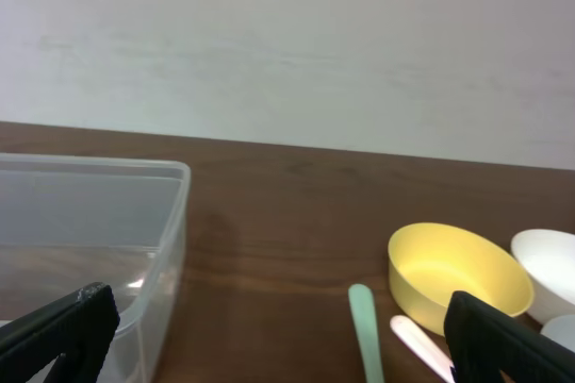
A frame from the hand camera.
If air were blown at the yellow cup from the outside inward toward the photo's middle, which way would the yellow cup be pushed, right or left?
left

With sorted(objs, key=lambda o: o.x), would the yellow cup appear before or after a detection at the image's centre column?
after

